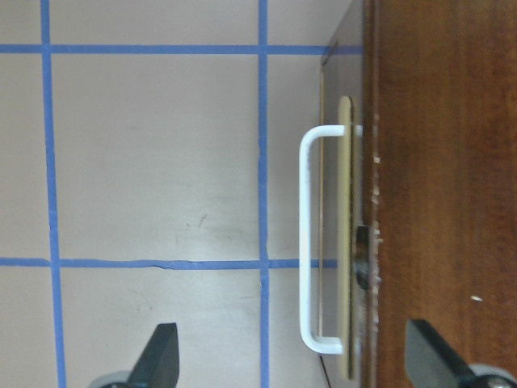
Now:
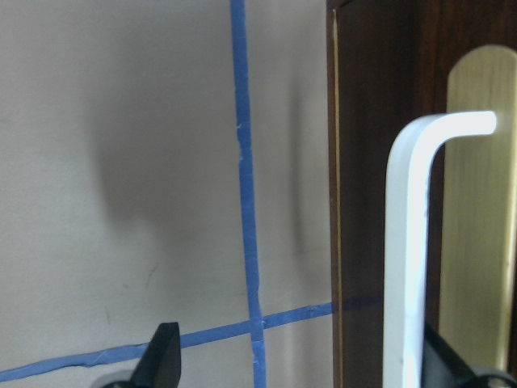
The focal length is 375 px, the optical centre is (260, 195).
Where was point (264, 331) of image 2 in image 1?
[269, 269]
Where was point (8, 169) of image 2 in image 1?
[136, 153]
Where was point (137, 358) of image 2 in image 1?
[190, 270]
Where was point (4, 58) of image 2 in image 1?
[140, 97]
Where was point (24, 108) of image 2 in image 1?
[147, 123]
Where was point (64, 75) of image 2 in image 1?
[167, 106]
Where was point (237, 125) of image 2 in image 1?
[259, 136]
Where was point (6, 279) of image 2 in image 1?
[129, 211]
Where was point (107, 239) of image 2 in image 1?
[180, 196]
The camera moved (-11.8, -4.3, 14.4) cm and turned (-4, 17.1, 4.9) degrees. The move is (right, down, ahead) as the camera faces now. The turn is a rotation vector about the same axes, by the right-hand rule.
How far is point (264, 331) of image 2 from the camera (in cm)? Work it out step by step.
In image 1: (269, 269)
Lens distortion: small
With the camera's turn undone = (269, 269) rotated by (4, -17.1, -4.9) degrees = (161, 248)
Disparity in x = 161 - 264 = -103 px
Pixels from centre = 161 - 260 = -99 px
Depth = (focal length · move right - pixels from centre · move ahead) / disparity = (375 · (-11.8) - (-99) · 14.4) / (-103) = (-4425 - (-1425.6)) / (-103) = -2999.4 / (-103) = 29.1 cm
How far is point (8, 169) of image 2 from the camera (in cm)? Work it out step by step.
In image 1: (136, 153)
Lens distortion: small
With the camera's turn undone = (136, 153) rotated by (4, -17.1, -4.9) degrees = (-14, 135)
Disparity in y = 135 - 169 = -34 px
Pixels from centre = 135 - 195 = -60 px
Depth = (focal length · move down - pixels from centre · move ahead) / disparity = (375 · (-4.3) - (-60) · 14.4) / (-34) = (-1612.5 - (-864)) / (-34) = -748.5 / (-34) = 22.0 cm
